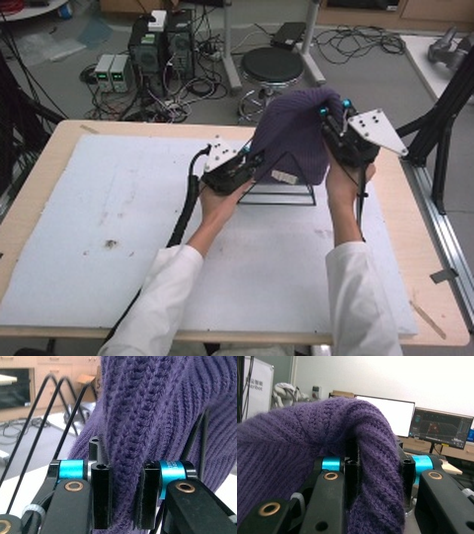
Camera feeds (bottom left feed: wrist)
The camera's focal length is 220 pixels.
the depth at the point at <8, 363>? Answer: 86.6 in
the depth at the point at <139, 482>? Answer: 3.5 in
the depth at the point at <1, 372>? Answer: 87.2 in
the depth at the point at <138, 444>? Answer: 3.3 in
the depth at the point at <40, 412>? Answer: 108.7 in
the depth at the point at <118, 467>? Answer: 3.4 in
